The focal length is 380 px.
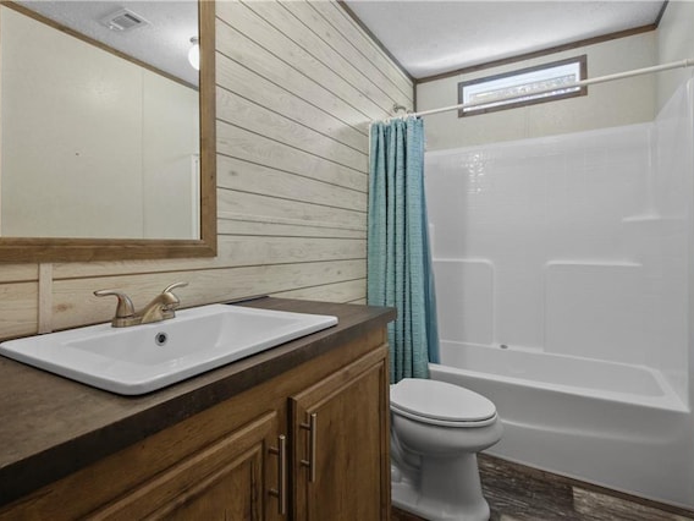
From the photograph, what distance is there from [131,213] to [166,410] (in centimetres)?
73

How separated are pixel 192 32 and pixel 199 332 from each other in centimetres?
96

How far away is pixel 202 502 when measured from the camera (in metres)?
0.60

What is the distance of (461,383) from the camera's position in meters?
1.98

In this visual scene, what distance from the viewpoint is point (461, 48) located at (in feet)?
8.43

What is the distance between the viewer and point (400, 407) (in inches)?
61.3

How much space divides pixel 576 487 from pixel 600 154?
1875 mm

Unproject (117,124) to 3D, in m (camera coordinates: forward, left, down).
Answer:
(1.05, 0.63, -0.37)

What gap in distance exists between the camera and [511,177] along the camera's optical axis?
2612mm

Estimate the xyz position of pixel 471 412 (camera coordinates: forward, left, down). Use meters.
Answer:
(1.49, -0.48, 0.59)

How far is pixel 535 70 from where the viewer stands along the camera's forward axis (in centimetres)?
266

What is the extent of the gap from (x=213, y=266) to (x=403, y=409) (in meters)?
0.93

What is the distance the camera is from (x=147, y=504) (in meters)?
0.52

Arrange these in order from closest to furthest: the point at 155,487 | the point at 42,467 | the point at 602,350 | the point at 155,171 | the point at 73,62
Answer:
the point at 42,467, the point at 155,487, the point at 73,62, the point at 155,171, the point at 602,350

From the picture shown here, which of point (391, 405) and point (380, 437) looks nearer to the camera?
point (380, 437)

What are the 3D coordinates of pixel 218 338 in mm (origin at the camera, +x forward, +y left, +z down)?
(1136, 383, 230)

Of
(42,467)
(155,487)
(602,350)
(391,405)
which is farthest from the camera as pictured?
(602,350)

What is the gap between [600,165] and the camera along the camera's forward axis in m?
2.36

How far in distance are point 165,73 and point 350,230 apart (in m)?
1.19

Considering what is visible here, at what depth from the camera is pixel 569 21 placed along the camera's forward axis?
2.28 m

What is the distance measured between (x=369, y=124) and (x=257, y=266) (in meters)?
1.27

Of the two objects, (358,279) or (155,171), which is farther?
(358,279)

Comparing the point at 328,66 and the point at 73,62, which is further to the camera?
the point at 328,66
